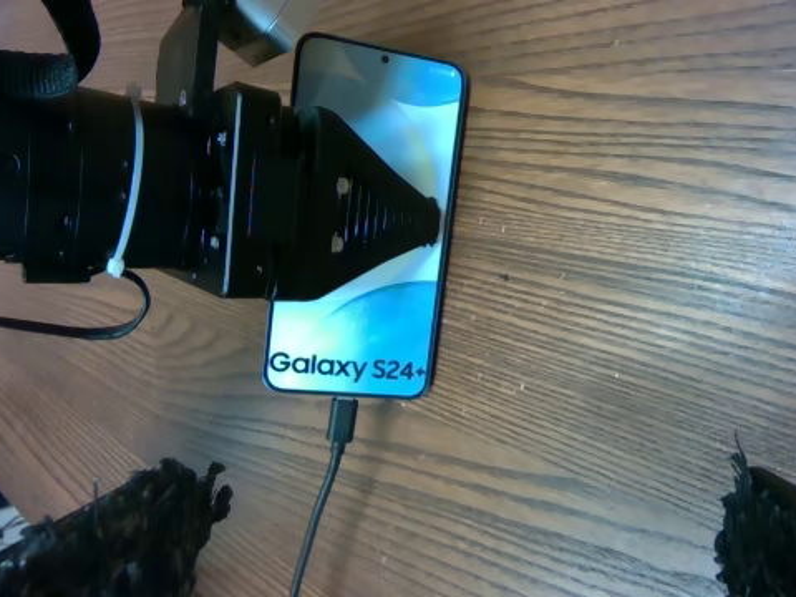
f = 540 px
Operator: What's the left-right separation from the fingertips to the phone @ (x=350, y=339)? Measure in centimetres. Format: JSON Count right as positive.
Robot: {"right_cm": -5.8}
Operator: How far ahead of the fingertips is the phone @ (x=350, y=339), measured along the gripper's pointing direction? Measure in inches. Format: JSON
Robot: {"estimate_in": 5.8}
